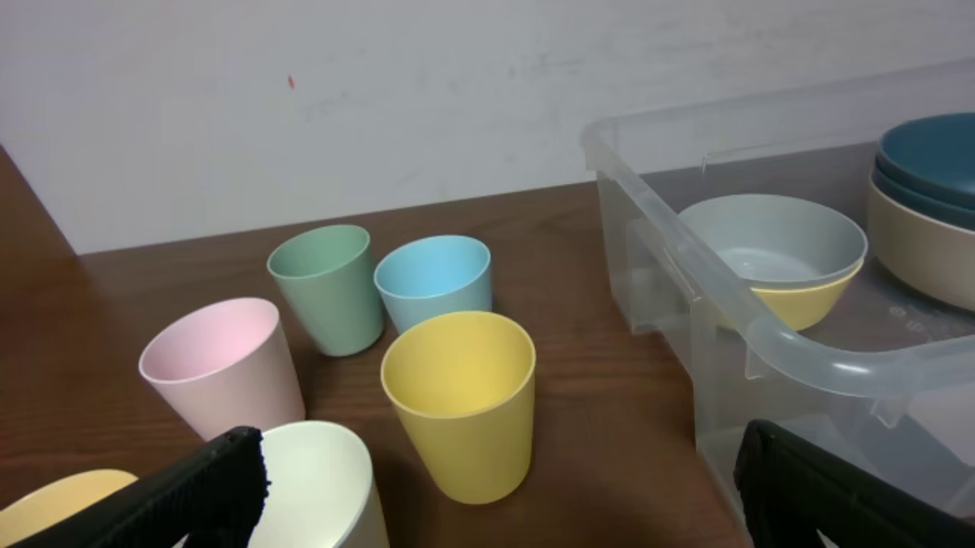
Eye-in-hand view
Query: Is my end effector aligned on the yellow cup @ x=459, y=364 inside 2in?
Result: No
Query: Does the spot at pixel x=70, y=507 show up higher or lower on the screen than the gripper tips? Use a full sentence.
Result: The spot at pixel x=70, y=507 is lower in the camera image.
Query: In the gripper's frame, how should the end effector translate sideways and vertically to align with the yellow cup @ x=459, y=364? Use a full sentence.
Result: It's 1.8cm to the left and 9.9cm down in the gripper's frame.
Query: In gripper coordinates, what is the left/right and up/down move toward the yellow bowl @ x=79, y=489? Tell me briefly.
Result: Move the gripper 17.7cm to the left and 10.4cm down.
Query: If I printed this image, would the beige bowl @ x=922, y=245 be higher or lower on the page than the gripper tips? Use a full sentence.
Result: In the image, the beige bowl @ x=922, y=245 appears higher than the gripper tips.
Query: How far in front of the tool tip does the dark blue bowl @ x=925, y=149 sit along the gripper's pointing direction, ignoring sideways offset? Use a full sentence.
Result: In the gripper's forward direction, the gap from the tips to the dark blue bowl @ x=925, y=149 measures 29.6cm.
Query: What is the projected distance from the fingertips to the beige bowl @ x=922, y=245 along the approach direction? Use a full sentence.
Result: Depth-wise, along the approach, the beige bowl @ x=922, y=245 lies in front of the fingers by 21.2cm.
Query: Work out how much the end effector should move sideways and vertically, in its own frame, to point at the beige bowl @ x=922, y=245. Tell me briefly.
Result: Go 26.9cm to the right and 4.6cm down.
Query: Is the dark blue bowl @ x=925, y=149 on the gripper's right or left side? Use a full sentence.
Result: In this image, the dark blue bowl @ x=925, y=149 sits on the gripper's right.
